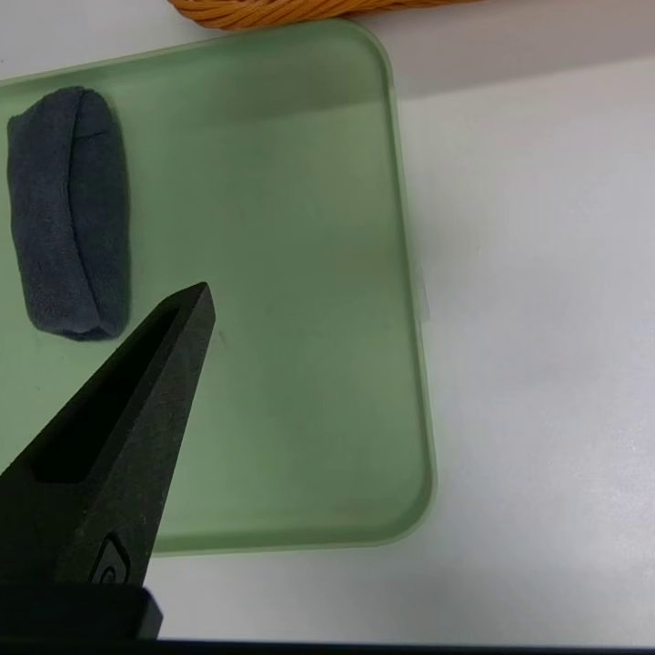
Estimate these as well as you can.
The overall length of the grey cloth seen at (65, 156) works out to 12.5 cm.
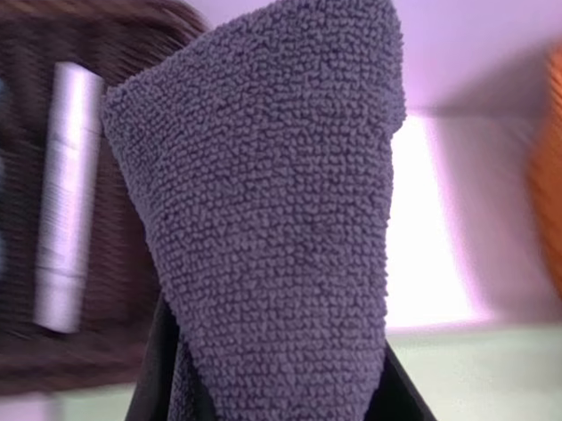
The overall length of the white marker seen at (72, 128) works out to 14.9 cm.
